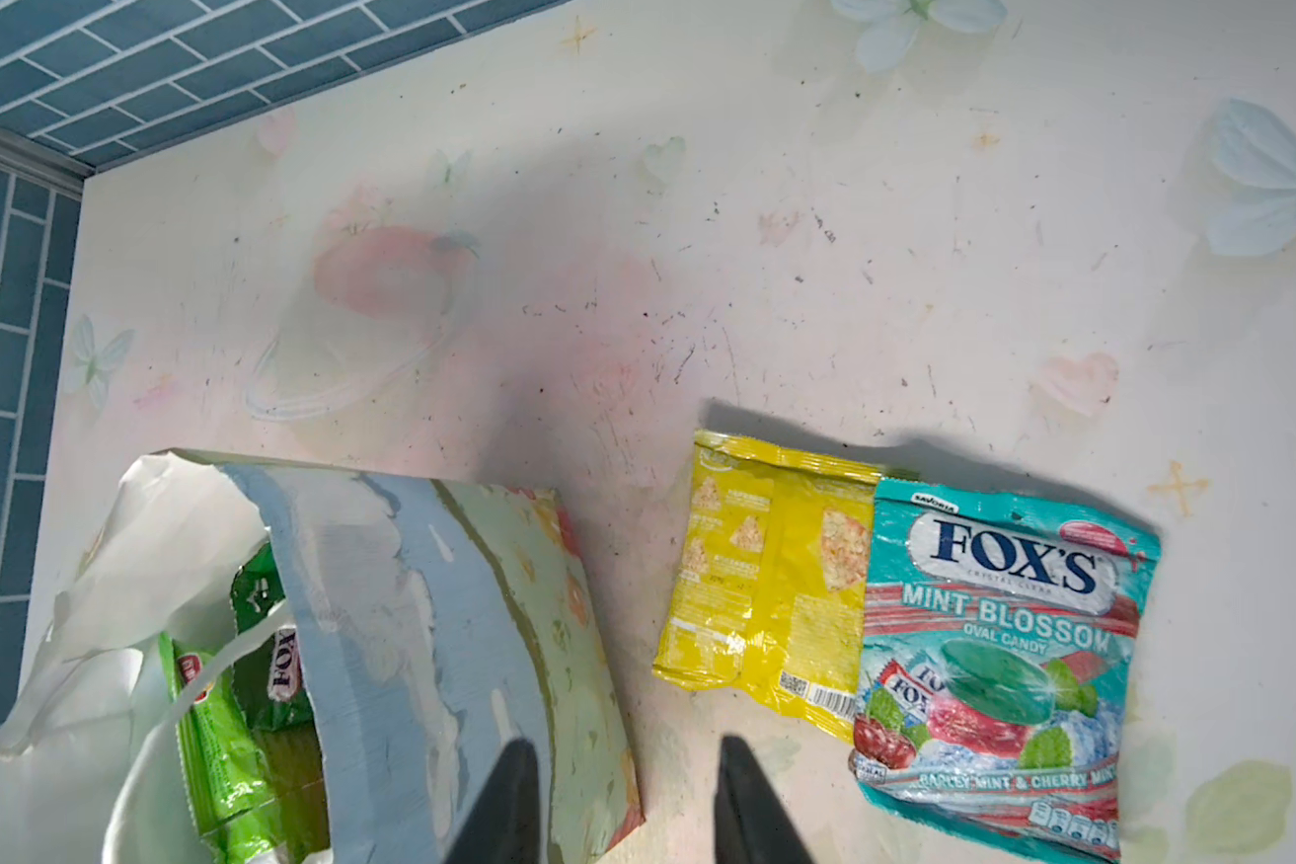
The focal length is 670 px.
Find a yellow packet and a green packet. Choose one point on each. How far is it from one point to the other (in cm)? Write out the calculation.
Yellow packet: pixel (772, 572), depth ≈ 37.9 cm
Green packet: pixel (266, 674), depth ≈ 31.9 cm
Gap in the image plane ≈ 26.0 cm
Depth gap = 37.9 − 31.9 = 6.0 cm
Distance = √(gap in the image plane² + depth gap²) = √(26.0² + 6.0²) = 26.7 cm
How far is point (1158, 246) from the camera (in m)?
0.366
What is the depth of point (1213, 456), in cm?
34.1
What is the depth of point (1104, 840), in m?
0.314
